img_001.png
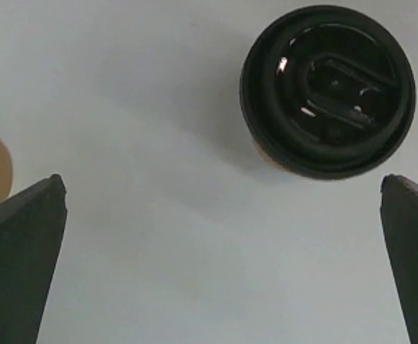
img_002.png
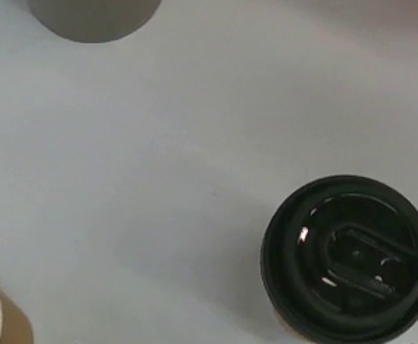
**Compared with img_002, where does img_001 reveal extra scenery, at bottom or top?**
Bottom

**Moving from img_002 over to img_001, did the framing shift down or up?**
Down

